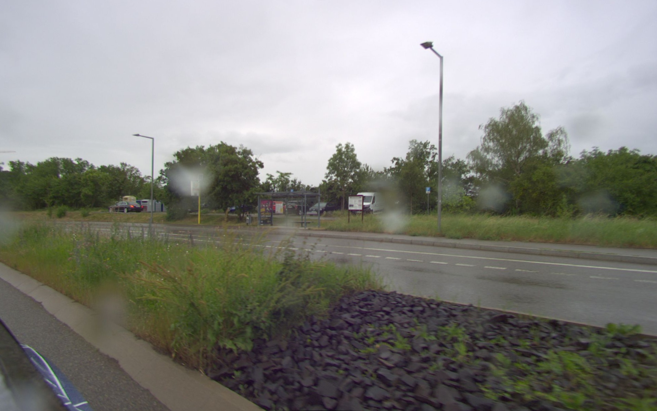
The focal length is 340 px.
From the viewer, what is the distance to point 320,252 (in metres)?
11.9

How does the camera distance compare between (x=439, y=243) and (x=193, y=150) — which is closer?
(x=439, y=243)

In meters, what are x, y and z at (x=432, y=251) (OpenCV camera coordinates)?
(3.87, 1.62, 12.10)

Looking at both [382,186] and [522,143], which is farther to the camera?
[382,186]

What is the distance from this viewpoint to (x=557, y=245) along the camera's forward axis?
11.9m

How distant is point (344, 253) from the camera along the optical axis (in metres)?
11.8

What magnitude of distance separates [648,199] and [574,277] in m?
25.2

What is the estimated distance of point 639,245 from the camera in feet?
34.2

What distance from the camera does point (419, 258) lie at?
10222 millimetres

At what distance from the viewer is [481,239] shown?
13.8 m

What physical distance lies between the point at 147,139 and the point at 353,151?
2037 centimetres

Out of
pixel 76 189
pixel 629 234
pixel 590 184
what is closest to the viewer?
pixel 629 234

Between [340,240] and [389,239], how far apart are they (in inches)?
101

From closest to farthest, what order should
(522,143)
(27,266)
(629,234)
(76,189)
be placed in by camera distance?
(27,266) < (629,234) < (522,143) < (76,189)

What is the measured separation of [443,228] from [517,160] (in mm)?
22349

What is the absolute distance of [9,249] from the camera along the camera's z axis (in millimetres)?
10464

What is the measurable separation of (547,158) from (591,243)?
2118 cm

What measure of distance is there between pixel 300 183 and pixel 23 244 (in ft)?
120

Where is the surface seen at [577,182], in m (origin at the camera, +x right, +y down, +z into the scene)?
(19.33, -1.62, 25.96)

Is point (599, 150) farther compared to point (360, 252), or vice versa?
point (599, 150)

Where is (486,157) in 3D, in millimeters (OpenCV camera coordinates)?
(17416, -4886, 36508)

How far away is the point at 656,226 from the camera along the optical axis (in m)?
10.8

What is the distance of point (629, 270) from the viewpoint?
7.79 m
